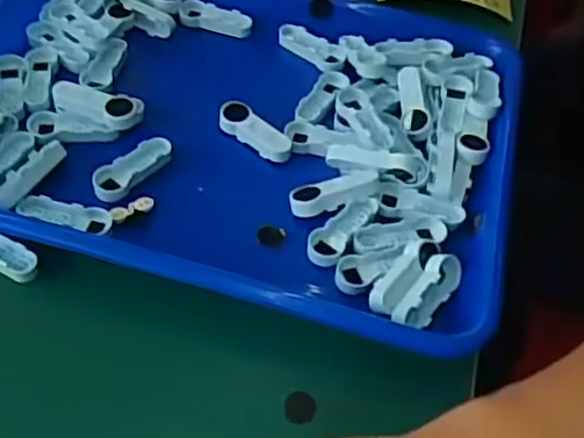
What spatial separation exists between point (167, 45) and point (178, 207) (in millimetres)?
139

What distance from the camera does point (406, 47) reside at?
467mm

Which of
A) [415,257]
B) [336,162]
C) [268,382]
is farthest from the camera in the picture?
[268,382]

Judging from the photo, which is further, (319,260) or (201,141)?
(201,141)

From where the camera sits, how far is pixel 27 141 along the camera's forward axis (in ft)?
1.31

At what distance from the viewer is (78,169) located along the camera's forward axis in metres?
0.41

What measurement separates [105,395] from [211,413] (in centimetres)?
7.2

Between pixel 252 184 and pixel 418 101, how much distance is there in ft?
0.39

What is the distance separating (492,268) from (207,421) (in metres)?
0.21

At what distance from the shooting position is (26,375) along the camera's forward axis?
47.6cm

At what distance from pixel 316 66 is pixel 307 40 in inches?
0.74

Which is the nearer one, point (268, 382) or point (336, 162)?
point (336, 162)

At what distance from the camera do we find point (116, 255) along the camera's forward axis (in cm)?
34.0

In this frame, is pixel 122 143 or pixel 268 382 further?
pixel 268 382

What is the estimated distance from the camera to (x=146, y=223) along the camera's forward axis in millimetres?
385

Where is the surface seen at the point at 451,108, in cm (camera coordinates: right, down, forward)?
(9.7, -6.7, 44.5)

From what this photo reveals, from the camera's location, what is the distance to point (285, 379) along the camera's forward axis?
0.47m

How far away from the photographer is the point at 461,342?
0.33 m

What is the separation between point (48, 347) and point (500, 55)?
34.8cm

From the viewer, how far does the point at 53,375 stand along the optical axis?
0.48 metres

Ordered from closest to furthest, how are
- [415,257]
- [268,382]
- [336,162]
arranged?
[415,257]
[336,162]
[268,382]

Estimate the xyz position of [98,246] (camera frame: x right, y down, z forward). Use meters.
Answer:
(-0.091, 0.013, 0.341)

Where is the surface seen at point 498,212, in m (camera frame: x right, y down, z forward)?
(0.113, -0.004, 0.400)
